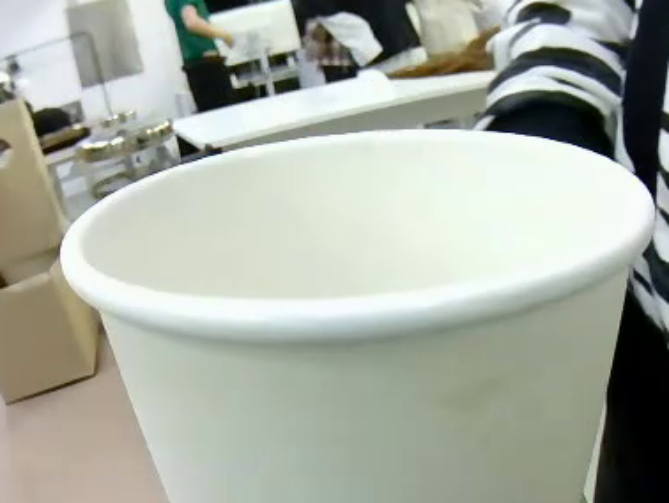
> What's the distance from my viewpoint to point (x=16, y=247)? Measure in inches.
20.6 in
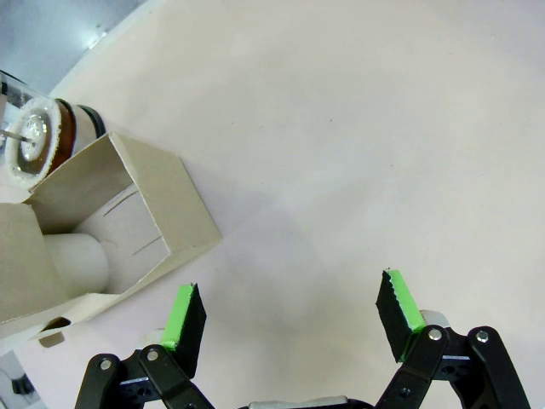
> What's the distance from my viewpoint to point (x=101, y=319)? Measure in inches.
10.1 in
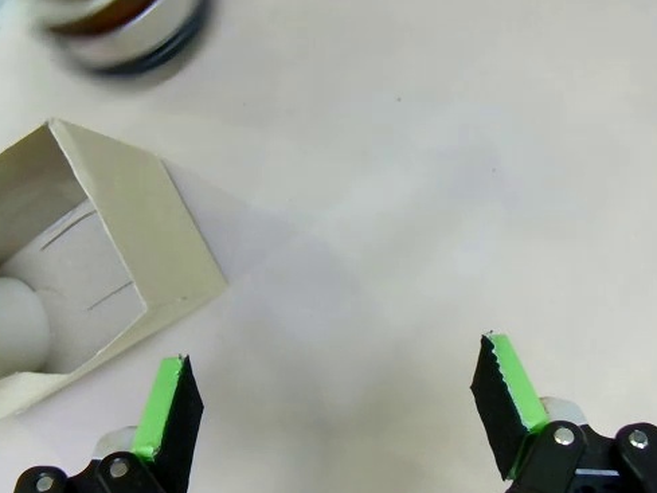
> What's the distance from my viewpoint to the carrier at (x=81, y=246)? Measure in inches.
9.8 in
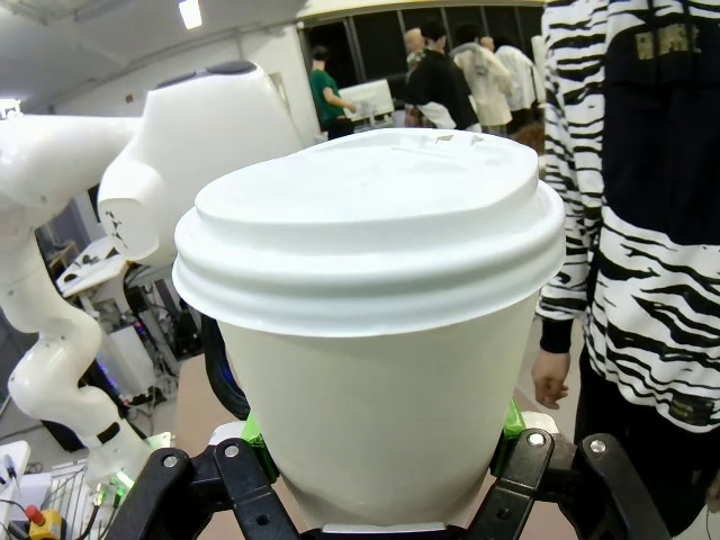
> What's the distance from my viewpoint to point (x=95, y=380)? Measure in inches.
70.2 in
